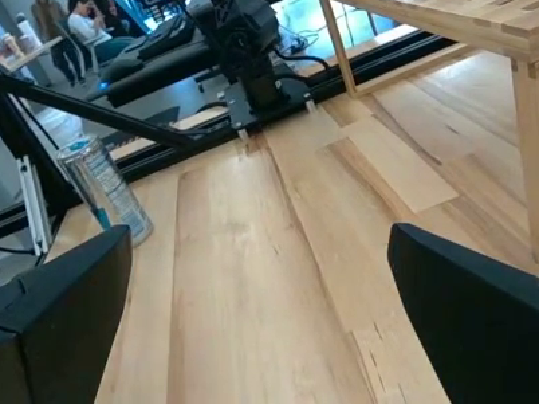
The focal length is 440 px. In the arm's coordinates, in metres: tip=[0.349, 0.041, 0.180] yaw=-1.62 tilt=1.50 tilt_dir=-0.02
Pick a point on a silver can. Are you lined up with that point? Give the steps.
Silver can: at (83, 157)
Where the gripper would land if lowered vertically: below the image
Gap right in the image ~ -0.194 m
Gap up in the image ~ 0.330 m
Image right, in the arm's axes = (cos(yaw), sin(yaw)) = (cos(-1.62), sin(-1.62)) = (-0.049, -0.999)
Image up, in the arm's axes = (-sin(yaw), cos(yaw)) = (0.999, -0.049)
Move = gap right * image right + gap up * image up = -0.194 * (-0.049, -0.999) + 0.330 * (0.999, -0.049) = (0.339, 0.178) m
Target = tip + move = (0.349, 0.041) + (0.339, 0.178) = (0.688, 0.219) m
Length of the move = sqrt(0.339**2 + 0.178**2) = 0.383 m
Lined up (within 0.02 m)? 0.383 >= 0.02, so no
